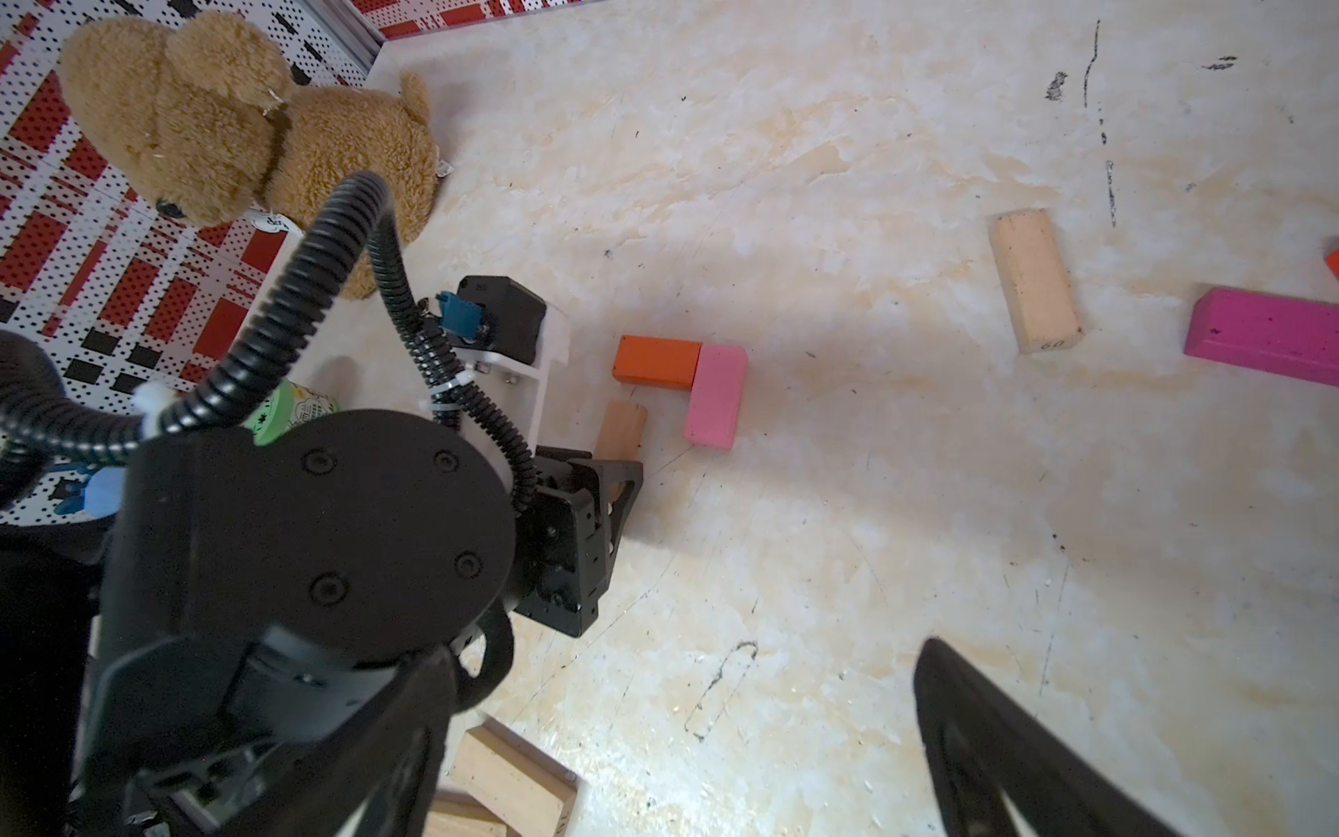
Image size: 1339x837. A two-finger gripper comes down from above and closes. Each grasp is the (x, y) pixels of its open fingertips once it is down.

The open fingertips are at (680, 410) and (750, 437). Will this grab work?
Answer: Yes

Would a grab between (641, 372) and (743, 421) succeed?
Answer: No

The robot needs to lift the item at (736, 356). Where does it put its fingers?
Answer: [[672, 406], [692, 333]]

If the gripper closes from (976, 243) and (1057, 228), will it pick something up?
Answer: Yes

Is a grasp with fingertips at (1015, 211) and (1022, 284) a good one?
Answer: No

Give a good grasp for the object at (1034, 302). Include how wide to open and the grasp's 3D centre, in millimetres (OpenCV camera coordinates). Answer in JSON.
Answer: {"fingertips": [[981, 291], [1079, 273]], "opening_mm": 47, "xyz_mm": [199, -67, 263]}

